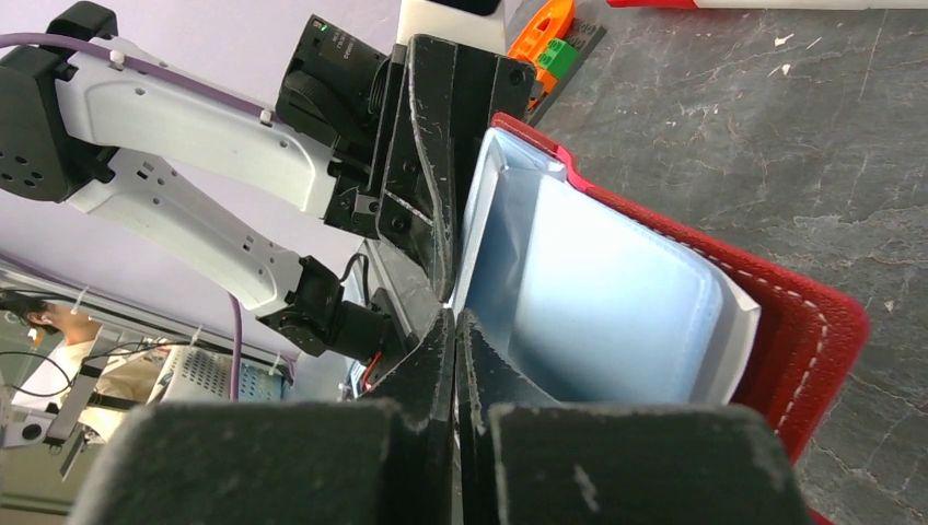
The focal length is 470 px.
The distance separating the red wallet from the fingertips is 9 cm.
